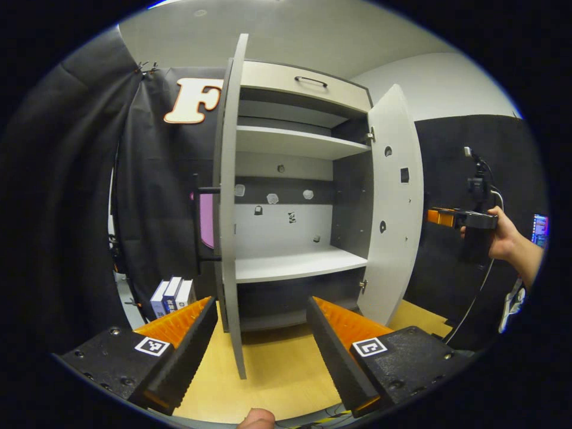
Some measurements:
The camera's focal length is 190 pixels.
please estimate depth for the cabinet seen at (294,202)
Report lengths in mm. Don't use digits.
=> seven hundred seventy-six millimetres
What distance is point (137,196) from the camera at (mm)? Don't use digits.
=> five hundred ninety-two millimetres
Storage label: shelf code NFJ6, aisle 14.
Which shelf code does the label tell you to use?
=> NFJ6
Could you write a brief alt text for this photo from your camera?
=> A wide-angle view of an open cabinet with empty shelves, seen between two gripper jaws.
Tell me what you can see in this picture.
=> I see a cabinet with its doors open and stickers inside, dark curtains with a letter F on the left, and a hand holding another gripper on the right.
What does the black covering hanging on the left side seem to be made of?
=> Dark fabric
